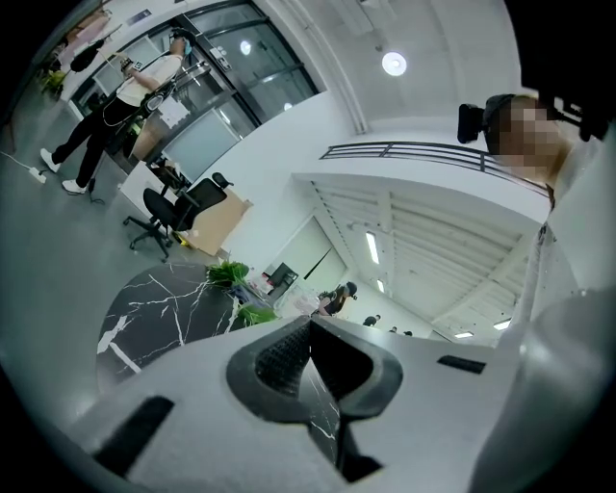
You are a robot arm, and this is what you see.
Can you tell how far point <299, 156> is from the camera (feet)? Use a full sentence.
Relative to the camera, point <299, 156> sits at a depth of 10 ft.

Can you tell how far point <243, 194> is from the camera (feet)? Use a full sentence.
Relative to the camera, point <243, 194> sits at a depth of 9 ft.

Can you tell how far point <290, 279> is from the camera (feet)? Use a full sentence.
Relative to the camera, point <290, 279> sits at a depth of 12 ft.

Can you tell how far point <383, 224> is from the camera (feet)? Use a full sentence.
Relative to the camera, point <383, 224> sits at a depth of 8 ft.

